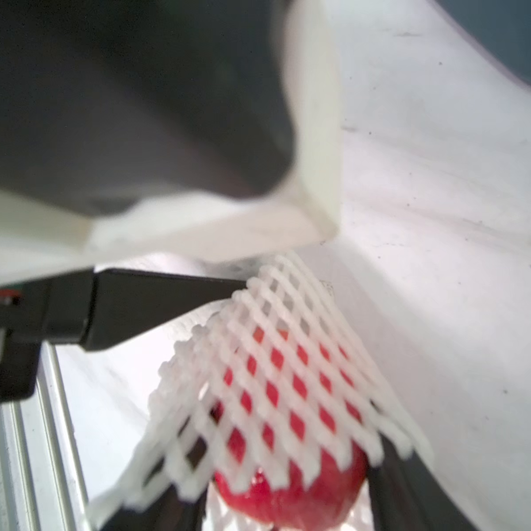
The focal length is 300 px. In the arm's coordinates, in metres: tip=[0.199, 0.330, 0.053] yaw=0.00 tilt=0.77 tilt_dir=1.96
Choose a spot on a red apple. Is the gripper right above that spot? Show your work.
Red apple: pixel (287, 496)
Where the gripper would land: (324, 397)
Gap right in the image ≈ 0.005 m (measured parallel to the ground, though from here the point appears left of the landing spot)
Gap up in the image ≈ -0.011 m
Image right, in the arm's axes = (cos(yaw), sin(yaw)) = (cos(0.00), sin(0.00)) = (1.000, 0.000)
Image up, in the arm's axes = (-sin(yaw), cos(yaw)) = (0.000, 1.000)
Move = gap right × image right + gap up × image up = 0.005 × (1.000, 0.000) + (-0.011) × (0.000, 1.000) = (0.005, -0.011) m
Target = tip + move = (0.199, 0.330) + (0.005, -0.011) = (0.204, 0.319) m
Distance to move = √(0.005² + (-0.011)²) = 0.012 m
Lined up (within 0.02 m)? 0.012 < 0.02, so yes
